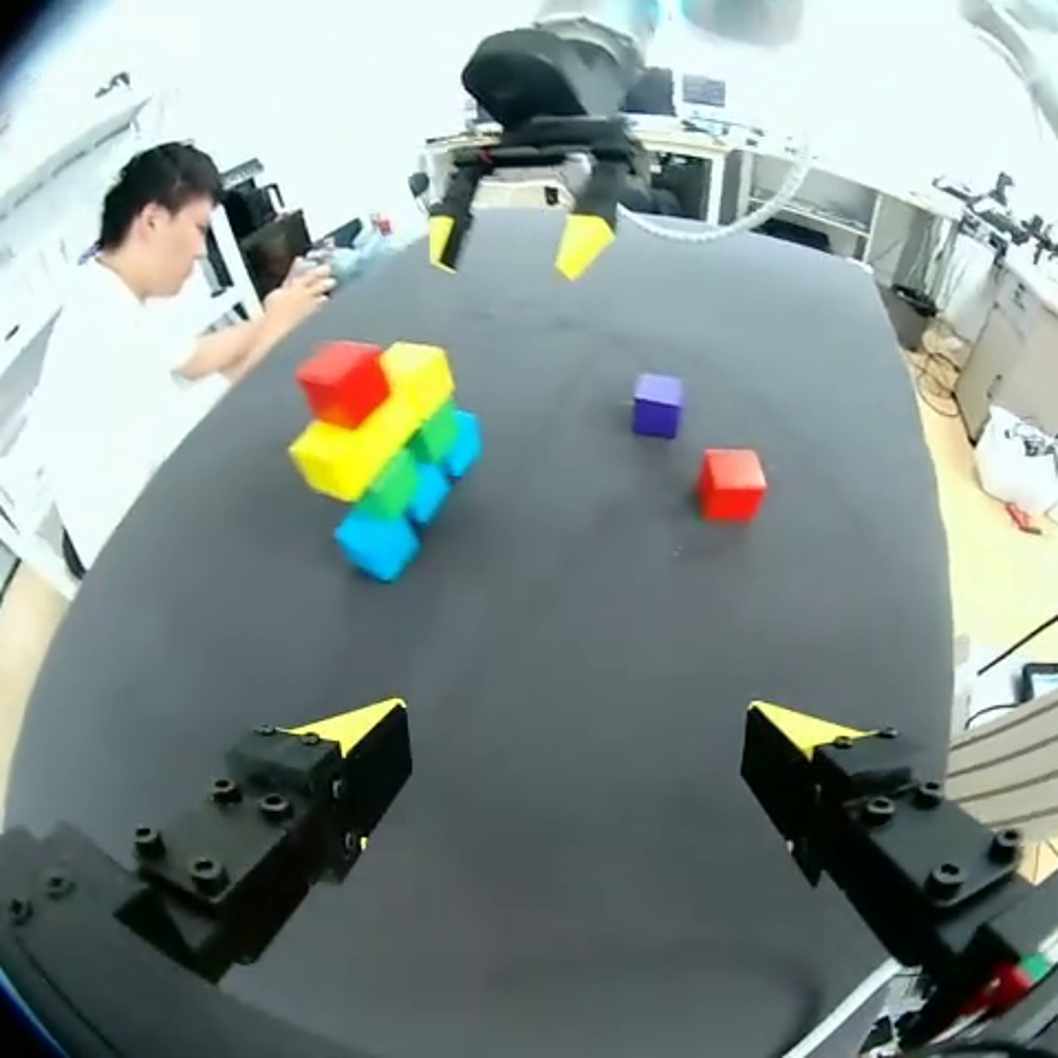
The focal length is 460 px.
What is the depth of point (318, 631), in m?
0.23
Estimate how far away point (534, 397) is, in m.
0.34
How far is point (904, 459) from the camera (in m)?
0.29
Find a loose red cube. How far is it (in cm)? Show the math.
Location: (730, 483)
Opposite edges: (731, 450), (731, 521)
Span in pixels = 521 - 450 = 71 px
True span ~ 4.1 cm
Distance from the camera = focal length * true span / span in pixels = 460 * 4.1 / 71 = 26.6 cm
